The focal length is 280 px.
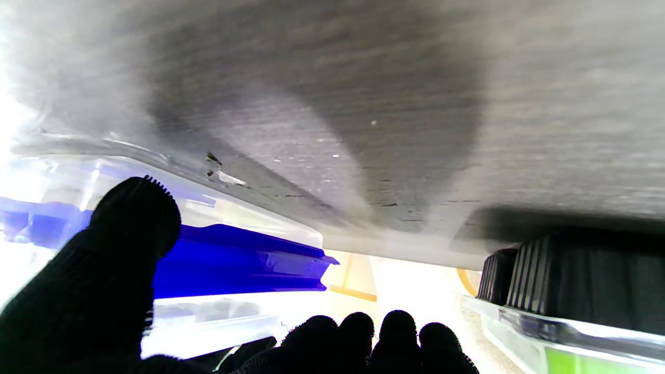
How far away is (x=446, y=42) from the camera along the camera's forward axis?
0.031 meters

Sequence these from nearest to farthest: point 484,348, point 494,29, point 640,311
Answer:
point 494,29, point 640,311, point 484,348

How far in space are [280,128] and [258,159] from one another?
26mm

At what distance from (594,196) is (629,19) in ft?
0.194

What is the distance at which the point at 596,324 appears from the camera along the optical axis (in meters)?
0.085

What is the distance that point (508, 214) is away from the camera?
3.75 inches

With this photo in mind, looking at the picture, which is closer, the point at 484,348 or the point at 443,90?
the point at 443,90

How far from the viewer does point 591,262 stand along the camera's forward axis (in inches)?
3.63

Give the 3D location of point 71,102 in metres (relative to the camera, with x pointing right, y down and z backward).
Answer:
(-0.060, -0.023, -0.066)

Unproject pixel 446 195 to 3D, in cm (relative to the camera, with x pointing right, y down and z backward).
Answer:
(3.7, -0.1, -8.6)

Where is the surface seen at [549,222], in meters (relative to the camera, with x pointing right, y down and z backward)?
(0.076, 0.008, -0.096)

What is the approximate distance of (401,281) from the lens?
0.452 meters

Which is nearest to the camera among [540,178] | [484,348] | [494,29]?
[494,29]

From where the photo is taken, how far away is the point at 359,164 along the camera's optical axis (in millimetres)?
73

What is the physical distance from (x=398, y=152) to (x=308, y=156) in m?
0.023

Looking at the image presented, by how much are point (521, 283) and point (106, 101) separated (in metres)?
0.146

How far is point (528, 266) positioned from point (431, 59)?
11.0 centimetres

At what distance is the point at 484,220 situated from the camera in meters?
0.108

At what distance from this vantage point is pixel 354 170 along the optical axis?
0.257ft

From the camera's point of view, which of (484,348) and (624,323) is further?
(484,348)

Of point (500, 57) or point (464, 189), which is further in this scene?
point (464, 189)

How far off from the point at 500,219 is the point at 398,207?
0.036 meters

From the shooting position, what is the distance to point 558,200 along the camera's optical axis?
0.075 metres
